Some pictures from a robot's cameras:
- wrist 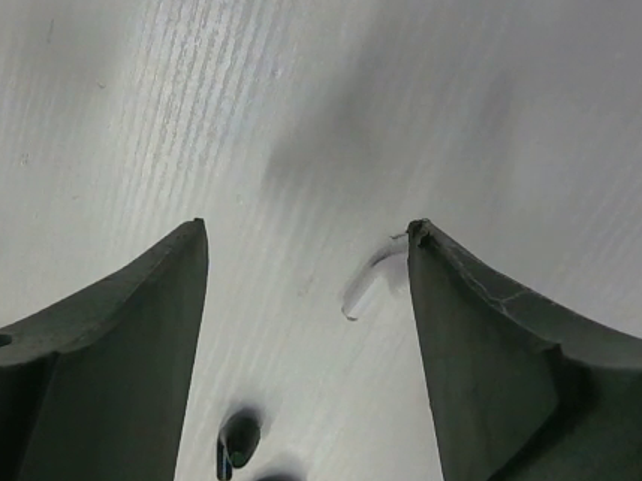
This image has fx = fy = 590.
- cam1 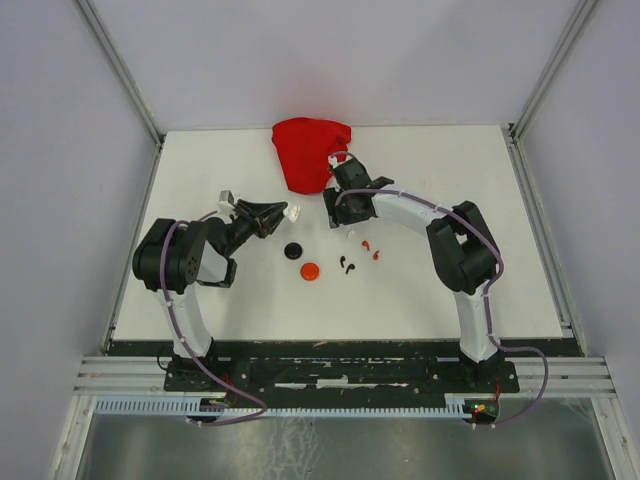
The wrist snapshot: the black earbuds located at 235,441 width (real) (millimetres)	14
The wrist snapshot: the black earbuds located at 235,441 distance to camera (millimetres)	201
